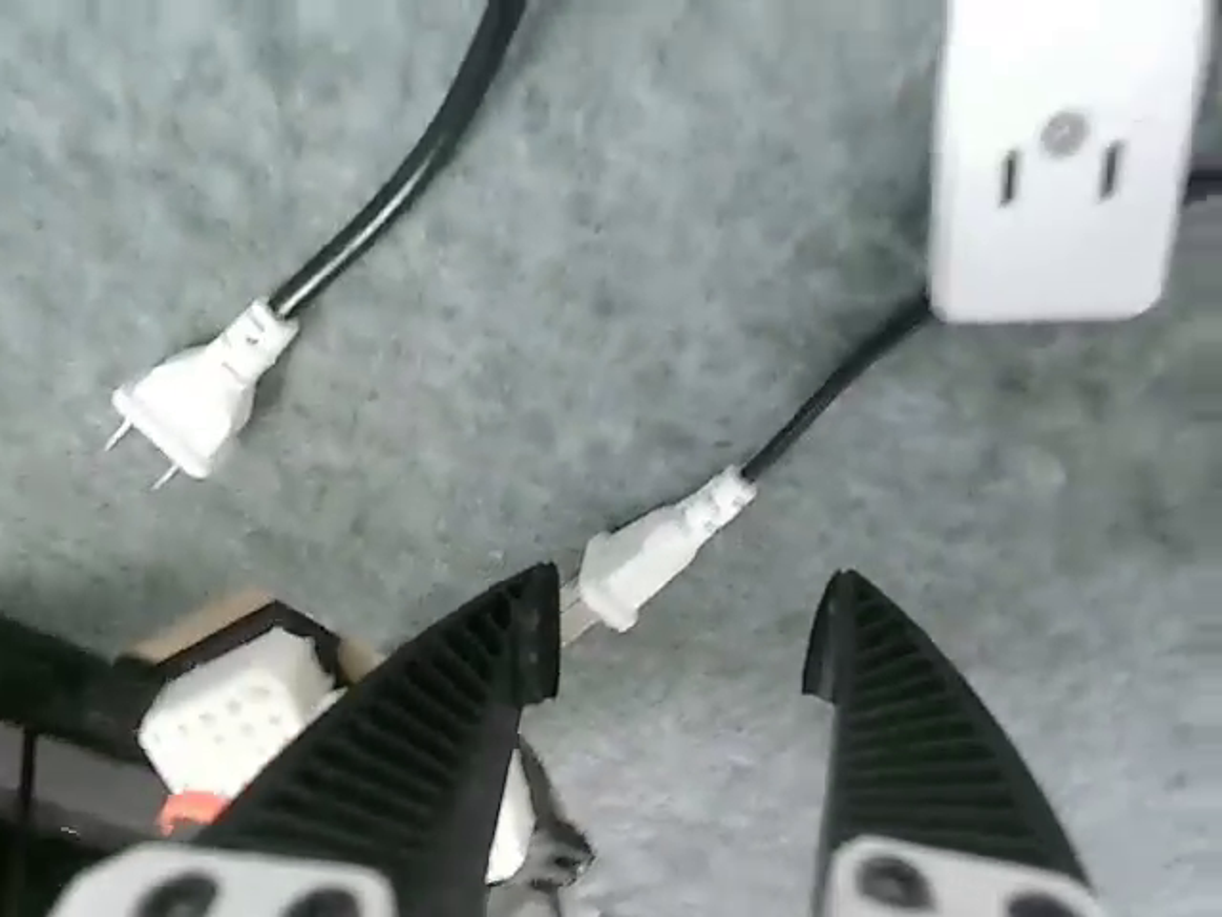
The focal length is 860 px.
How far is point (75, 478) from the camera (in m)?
0.199
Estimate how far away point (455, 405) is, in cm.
17.7
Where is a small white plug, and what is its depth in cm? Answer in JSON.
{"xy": [193, 402], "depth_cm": 17.2}
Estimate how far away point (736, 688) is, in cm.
21.2
